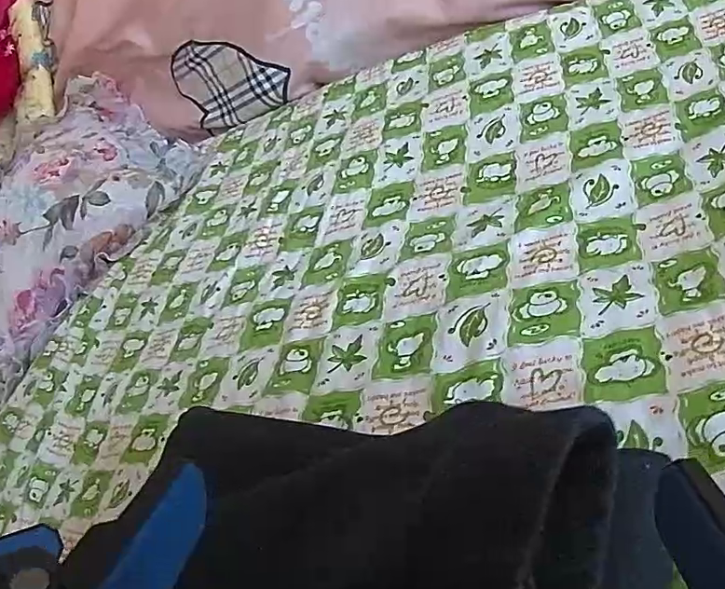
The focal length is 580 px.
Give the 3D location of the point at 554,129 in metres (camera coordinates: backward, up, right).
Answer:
(-0.404, 0.126, 0.143)

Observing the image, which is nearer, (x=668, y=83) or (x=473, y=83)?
(x=668, y=83)

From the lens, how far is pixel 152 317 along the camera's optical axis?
1.660 feet

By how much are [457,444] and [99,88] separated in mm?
763

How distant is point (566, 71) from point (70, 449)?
0.53 m

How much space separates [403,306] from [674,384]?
0.581 feet

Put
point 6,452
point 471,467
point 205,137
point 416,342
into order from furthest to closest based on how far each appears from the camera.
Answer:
point 205,137, point 6,452, point 416,342, point 471,467

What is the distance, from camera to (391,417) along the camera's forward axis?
0.977 feet

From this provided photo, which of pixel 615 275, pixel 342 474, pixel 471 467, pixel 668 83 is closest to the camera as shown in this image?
pixel 471 467

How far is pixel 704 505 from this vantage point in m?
0.08

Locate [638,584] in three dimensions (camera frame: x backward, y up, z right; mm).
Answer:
(-145, -90, 82)

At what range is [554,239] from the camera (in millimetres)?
338

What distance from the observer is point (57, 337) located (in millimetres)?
572

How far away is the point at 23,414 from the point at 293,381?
34.3 cm

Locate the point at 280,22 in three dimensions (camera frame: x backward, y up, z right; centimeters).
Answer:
(-56.5, 29.0, -9.5)

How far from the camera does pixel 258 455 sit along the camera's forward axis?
9.67 inches

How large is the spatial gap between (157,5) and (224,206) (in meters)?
0.28

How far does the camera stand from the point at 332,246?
17.35 inches

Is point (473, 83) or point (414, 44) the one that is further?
point (414, 44)

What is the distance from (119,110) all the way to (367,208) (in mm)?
490

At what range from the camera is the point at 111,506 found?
353 mm

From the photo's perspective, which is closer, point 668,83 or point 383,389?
point 383,389

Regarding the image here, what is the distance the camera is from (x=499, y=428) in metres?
0.16
